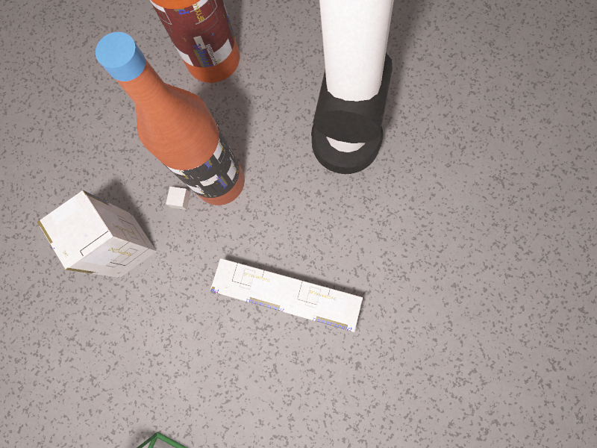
Q1. The bottle seen at (x=174, y=124) to the block seen at (x=177, y=198), how far?
A1. It comes to 21.1 centimeters.

Q2. I'd like the distance from the camera to the block seen at (x=177, y=198).
A2. The depth is 55.3 centimeters.

Q3. Determine whether the box seen at (x=287, y=294) or the bottle seen at (x=174, y=124) is closer to the camera.
A3. It's the bottle.

